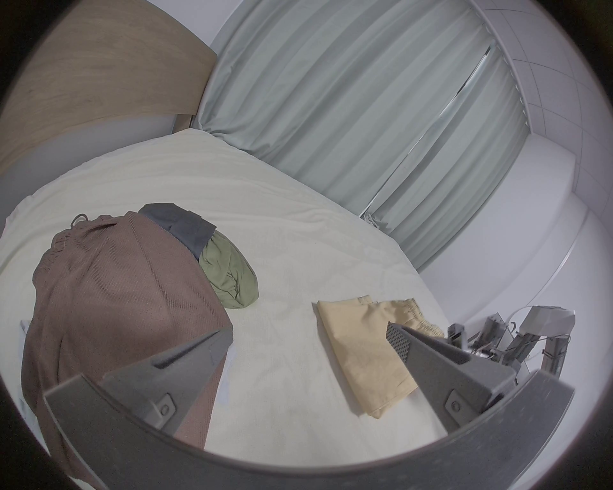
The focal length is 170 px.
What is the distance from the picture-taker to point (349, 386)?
251mm

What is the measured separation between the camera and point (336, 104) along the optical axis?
827 millimetres

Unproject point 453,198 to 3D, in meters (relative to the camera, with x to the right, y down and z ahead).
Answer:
(1.503, -0.476, 1.312)

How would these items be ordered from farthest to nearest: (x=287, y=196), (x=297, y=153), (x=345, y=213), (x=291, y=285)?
(x=345, y=213), (x=297, y=153), (x=287, y=196), (x=291, y=285)

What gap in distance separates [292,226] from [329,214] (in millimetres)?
416

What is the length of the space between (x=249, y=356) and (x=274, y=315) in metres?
0.089

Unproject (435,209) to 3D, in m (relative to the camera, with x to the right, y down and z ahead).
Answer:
(1.333, -0.370, 1.430)

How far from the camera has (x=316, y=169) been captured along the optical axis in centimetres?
111.7

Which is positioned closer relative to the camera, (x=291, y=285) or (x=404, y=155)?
(x=291, y=285)

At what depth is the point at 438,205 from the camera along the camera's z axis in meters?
1.391

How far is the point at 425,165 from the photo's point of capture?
3.569 ft

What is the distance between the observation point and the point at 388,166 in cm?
111.8

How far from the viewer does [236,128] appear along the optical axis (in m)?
0.851

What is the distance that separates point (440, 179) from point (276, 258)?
5.336ft

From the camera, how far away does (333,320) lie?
0.325 metres

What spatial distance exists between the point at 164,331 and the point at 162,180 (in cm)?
40.4

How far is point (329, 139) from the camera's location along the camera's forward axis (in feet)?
3.227

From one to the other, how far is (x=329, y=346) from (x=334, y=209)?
2.979 feet

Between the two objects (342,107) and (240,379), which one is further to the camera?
(342,107)

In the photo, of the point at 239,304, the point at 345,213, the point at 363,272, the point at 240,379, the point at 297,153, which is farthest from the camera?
the point at 345,213

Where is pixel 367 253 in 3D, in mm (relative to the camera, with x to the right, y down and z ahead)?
(307, 39, 810)

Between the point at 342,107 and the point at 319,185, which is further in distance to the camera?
the point at 319,185

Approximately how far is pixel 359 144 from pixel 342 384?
1260 millimetres
